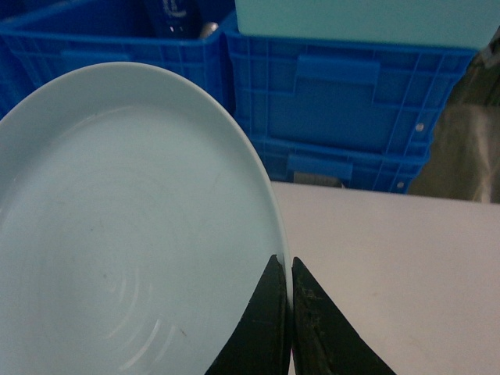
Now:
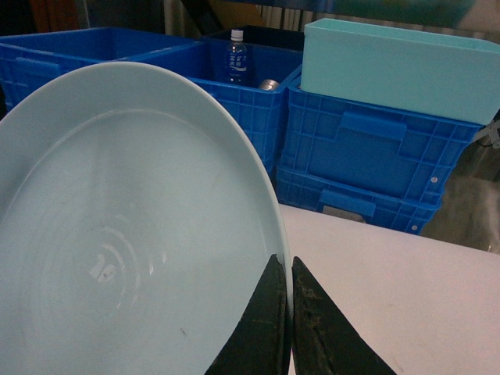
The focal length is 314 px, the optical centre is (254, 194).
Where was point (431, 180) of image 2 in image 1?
[416, 128]
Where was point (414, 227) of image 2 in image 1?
[400, 185]
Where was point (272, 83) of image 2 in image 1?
[214, 27]
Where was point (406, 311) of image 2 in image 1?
[394, 297]
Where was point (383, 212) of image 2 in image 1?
[363, 171]
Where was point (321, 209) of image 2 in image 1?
[291, 177]
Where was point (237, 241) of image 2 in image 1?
moved
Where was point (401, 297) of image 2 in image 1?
[387, 279]
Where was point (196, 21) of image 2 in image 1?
out of view
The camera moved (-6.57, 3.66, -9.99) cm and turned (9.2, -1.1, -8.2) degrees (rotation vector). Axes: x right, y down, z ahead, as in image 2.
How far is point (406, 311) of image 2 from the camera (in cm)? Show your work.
Match in image 1: (394, 297)
Lens distortion: small
Corrected for the turn = (394, 297) rotated by (-9.2, 1.1, 8.2) degrees = (391, 379)
Disparity in y = 379 - 311 = 68 px
Pixels from centre = 379 - 194 = 185 px
Depth = (focal length · move down - pixels from centre · move ahead) / disparity = (314 · 3.66 - 185 · (-9.99)) / 68 = (1149.24 - (-1848.15)) / 68 = 2997.39 / 68 = 44.1 cm
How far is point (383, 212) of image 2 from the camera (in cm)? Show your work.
Match in image 1: (363, 171)
Lens distortion: small
Corrected for the turn = (363, 171) rotated by (-9.2, 1.1, 8.2) degrees = (369, 238)
Disparity in y = 238 - 212 = 26 px
Pixels from centre = 238 - 194 = 44 px
Depth = (focal length · move down - pixels from centre · move ahead) / disparity = (314 · 3.66 - 44 · (-9.99)) / 26 = (1149.24 - (-439.56)) / 26 = 1588.8 / 26 = 61.1 cm
